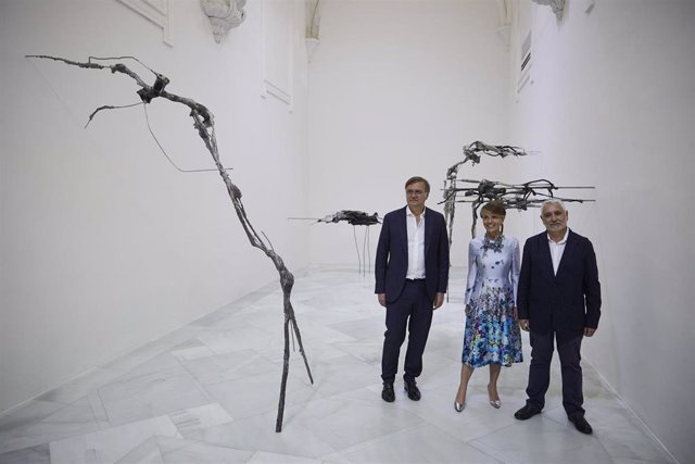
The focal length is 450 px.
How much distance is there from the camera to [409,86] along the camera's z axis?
1129 centimetres

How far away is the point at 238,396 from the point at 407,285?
1523mm

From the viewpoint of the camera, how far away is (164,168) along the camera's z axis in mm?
5055

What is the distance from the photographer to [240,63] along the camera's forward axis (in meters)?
7.20

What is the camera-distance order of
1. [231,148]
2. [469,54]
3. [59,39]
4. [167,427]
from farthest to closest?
[469,54] > [231,148] > [59,39] > [167,427]

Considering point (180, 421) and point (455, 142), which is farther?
point (455, 142)

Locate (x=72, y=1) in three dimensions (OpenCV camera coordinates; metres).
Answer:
(-2.24, -1.87, 3.67)

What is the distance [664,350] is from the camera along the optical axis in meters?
2.65

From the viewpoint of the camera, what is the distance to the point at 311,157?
1155 centimetres

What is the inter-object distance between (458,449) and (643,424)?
1.29 m

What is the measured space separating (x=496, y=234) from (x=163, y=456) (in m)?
2.44

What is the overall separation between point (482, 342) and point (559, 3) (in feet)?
14.7

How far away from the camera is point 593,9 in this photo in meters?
4.20

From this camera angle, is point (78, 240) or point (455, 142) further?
point (455, 142)

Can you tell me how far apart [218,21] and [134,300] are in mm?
3929

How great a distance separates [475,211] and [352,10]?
298 inches

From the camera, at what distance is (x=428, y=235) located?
10.6ft

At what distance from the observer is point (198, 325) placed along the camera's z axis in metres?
5.47

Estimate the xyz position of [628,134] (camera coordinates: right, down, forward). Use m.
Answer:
(2.01, -0.70, 3.23)

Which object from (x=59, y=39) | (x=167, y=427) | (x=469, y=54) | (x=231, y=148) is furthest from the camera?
(x=469, y=54)

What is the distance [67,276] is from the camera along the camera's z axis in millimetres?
3660

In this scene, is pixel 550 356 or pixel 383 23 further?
pixel 383 23

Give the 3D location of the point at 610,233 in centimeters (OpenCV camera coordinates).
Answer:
(209, 1, 359)
